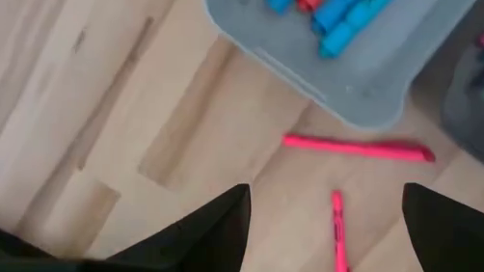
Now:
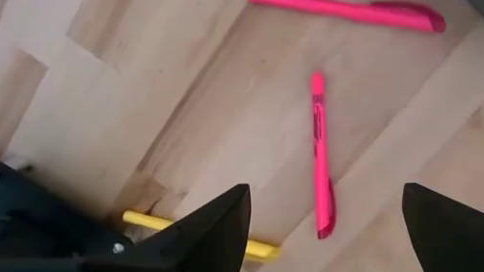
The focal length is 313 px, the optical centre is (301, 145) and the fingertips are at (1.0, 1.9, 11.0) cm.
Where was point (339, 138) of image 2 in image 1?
[354, 238]
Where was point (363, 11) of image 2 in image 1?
[371, 149]
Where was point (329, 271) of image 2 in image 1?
out of view
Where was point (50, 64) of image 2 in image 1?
[123, 191]
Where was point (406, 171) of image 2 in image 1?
[408, 263]
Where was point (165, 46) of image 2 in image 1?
[215, 176]
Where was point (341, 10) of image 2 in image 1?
[354, 149]
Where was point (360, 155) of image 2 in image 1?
[371, 250]
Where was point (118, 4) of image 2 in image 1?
[178, 148]
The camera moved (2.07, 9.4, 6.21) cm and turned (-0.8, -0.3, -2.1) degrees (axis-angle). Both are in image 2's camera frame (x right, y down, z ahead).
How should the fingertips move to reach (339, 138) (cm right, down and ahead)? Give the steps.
Same point in image 1: (354, 238)
Lens distortion: small
Without the rotation = (354, 238) rotated by (0.8, 0.3, 2.1) degrees = (352, 235)
Parallax in y = 235 - 138 = 97 px
Pixels from centre = 235 - 145 = 90 px
Depth = (focal length * move down - pixels from centre * move ahead) / parallax = (313 * 9.4 - 90 * 6.21) / 97 = (2942.2 - 558.9) / 97 = 2383.3 / 97 = 24.6 cm
Right of the camera = (x - centre x) * depth / focal length = (339 - 301) * 24.6 / 313 = 3.0 cm
Down from the camera = (y - centre y) * depth / focal length = (138 - 145) * 24.6 / 313 = -0.6 cm
Offset = (right, down, depth) - fingertips = (3.0, -0.6, 24.6) - (1.0, 1.9, 11.0) = (2.0, -2.5, 13.6) cm
Between the fingers? no
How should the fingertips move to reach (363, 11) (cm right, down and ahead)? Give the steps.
Same point in image 1: (371, 149)
Lens distortion: small
Without the rotation = (371, 149) rotated by (0.8, 0.3, 2.1) degrees = (373, 147)
Parallax in y = 147 - 11 = 136 px
Pixels from centre = 147 - 145 = 2 px
Depth = (focal length * move down - pixels from centre * move ahead) / parallax = (313 * 9.4 - 2 * 6.21) / 136 = (2942.2 - 12.42) / 136 = 2929.78 / 136 = 21.5 cm
Right of the camera = (x - centre x) * depth / focal length = (363 - 301) * 21.5 / 313 = 4.3 cm
Down from the camera = (y - centre y) * depth / focal length = (11 - 145) * 21.5 / 313 = -9.2 cm
Offset = (right, down, depth) - fingertips = (4.3, -9.2, 21.5) - (1.0, 1.9, 11.0) = (3.3, -11.1, 10.5) cm
Between the fingers? no
